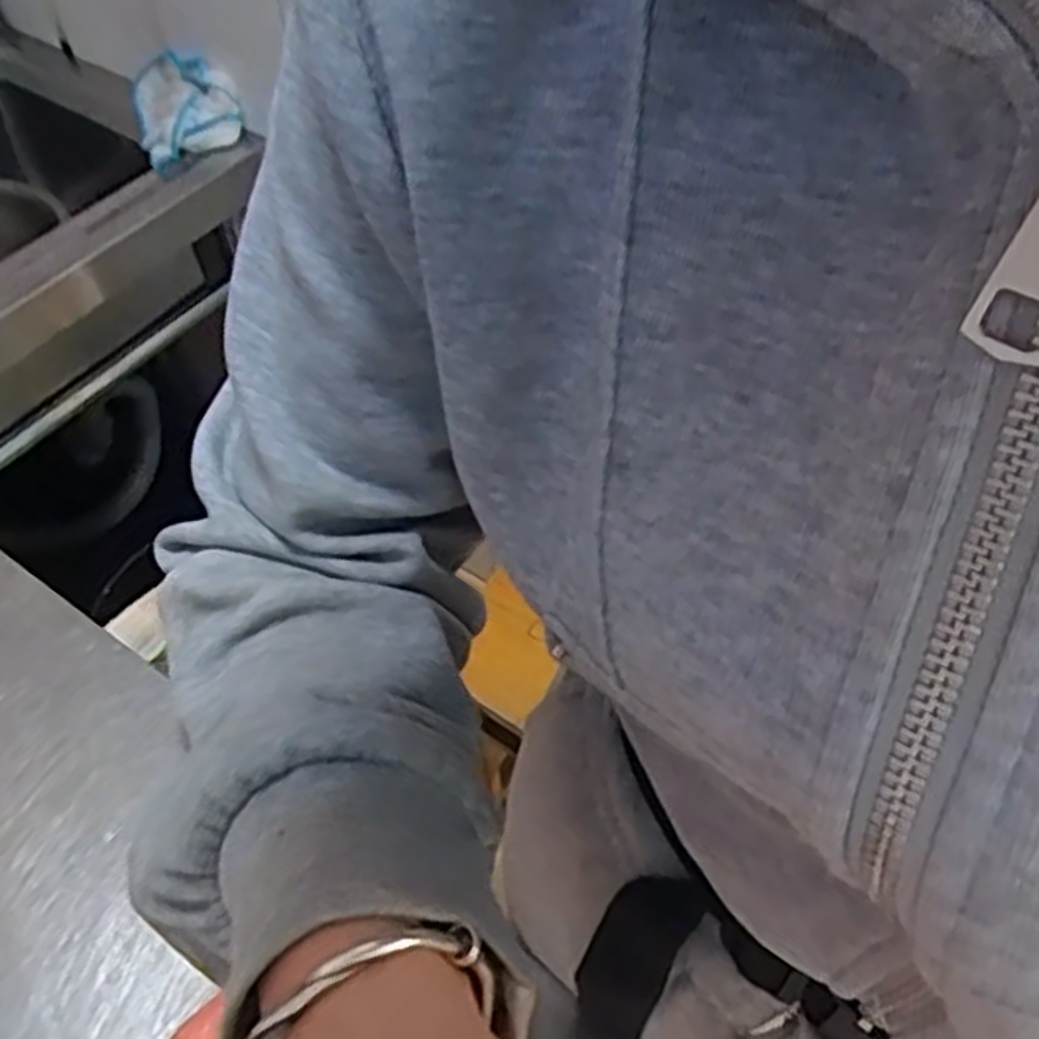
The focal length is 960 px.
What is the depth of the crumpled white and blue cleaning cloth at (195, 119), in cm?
99.5
